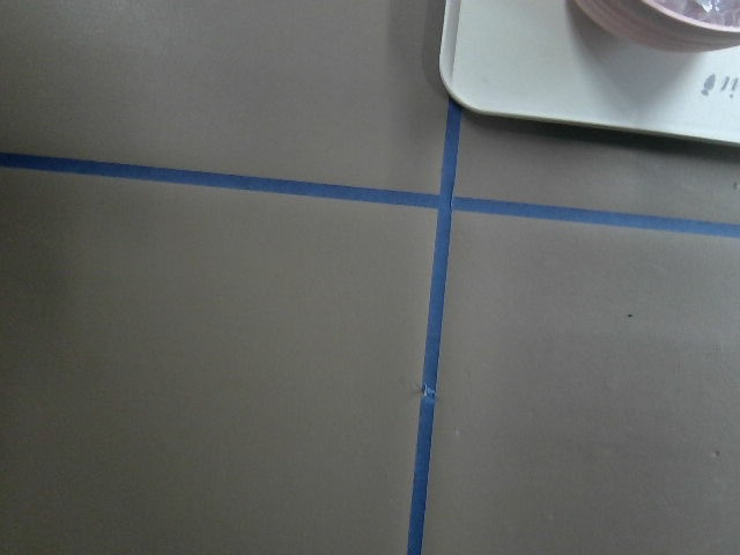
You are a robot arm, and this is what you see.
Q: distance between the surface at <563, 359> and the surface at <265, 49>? 11.9 inches
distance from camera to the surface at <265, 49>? 14.8 inches
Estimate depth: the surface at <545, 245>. 14.9 inches
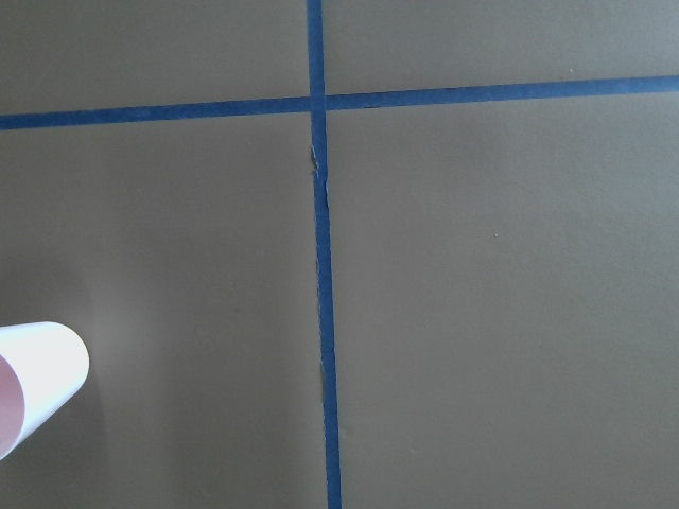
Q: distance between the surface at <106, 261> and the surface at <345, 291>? 6.7 inches
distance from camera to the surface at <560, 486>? 13.5 inches
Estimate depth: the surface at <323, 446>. 13.7 inches
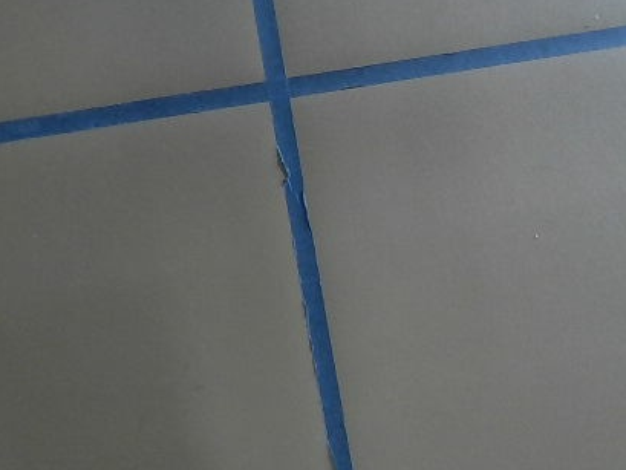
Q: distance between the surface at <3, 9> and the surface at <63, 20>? 1.1 inches
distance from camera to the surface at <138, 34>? 13.7 inches
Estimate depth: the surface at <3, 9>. 13.7 inches
